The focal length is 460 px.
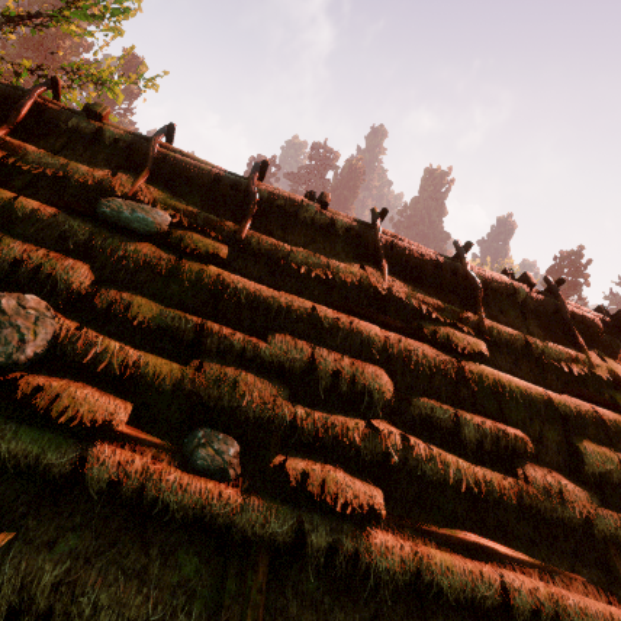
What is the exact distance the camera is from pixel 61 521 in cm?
370

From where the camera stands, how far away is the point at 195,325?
528 centimetres

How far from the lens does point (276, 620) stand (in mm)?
3893

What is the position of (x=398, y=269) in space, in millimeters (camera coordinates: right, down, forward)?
(1427, -712, 7784)

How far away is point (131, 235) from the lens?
5968mm

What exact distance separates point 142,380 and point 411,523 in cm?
302

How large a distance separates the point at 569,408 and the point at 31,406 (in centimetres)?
673

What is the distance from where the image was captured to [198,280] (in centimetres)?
576

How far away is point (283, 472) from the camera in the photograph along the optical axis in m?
4.78

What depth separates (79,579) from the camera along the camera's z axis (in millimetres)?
3509

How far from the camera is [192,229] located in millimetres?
6438

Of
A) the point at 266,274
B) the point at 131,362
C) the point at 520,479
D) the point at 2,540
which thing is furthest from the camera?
the point at 266,274

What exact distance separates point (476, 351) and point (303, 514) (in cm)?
371

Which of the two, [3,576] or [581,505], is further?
[581,505]

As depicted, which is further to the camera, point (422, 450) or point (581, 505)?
point (581, 505)

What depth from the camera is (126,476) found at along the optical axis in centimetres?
396

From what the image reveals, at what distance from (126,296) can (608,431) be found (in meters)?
6.76

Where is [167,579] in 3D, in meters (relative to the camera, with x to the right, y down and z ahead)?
(-1.13, 2.07, 3.77)

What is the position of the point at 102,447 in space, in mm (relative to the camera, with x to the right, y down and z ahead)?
(-1819, 1178, 4045)

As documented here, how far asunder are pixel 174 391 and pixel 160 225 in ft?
7.72

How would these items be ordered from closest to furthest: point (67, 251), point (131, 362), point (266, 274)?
point (131, 362)
point (67, 251)
point (266, 274)

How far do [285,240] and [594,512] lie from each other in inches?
203

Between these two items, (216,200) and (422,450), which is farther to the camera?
(216,200)
